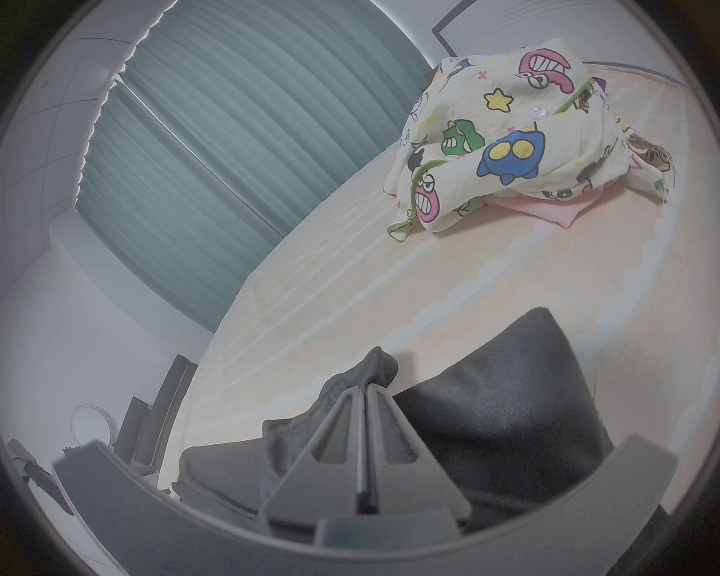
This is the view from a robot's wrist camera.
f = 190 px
From the viewpoint of this photo, point (446, 254) is 6.4 inches away.
Point (218, 255) is at a depth of 58.6 inches.
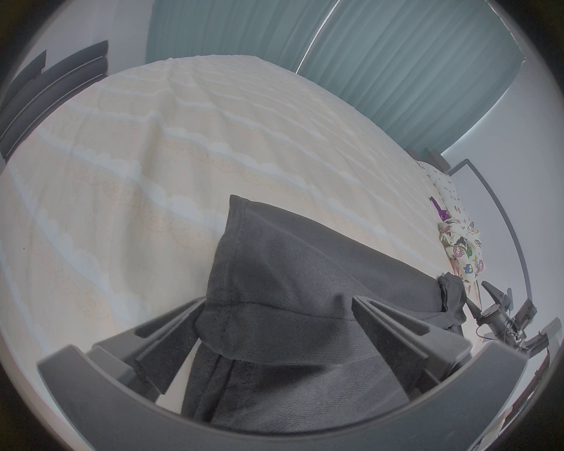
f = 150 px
From the viewpoint of this photo, point (362, 119) is 26.1 inches away.
Point (376, 172) is at a depth of 11.6 inches.
